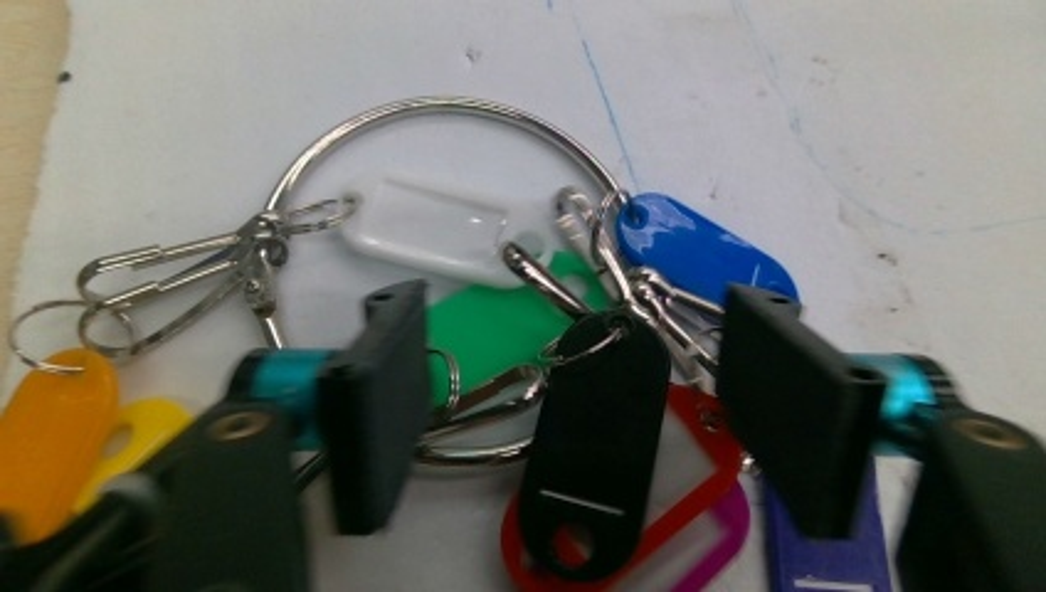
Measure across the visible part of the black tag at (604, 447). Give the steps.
True size ~ 2.1 cm
Edge pixels: (533, 434), (654, 457)
Size in pixels = sqrt((654 - 533)**2 + (457 - 434)**2) = 123 px
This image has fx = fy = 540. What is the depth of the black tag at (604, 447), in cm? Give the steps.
Distance = focal length * true size / size in pixels = 540 * 2.1 / 123 = 9.2 cm
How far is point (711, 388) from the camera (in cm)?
11.3
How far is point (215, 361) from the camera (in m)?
0.106
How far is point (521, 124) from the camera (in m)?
0.137
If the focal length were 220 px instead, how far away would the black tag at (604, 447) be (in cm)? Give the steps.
Distance = focal length * true size / size in pixels = 220 * 2.1 / 123 = 3.8 cm
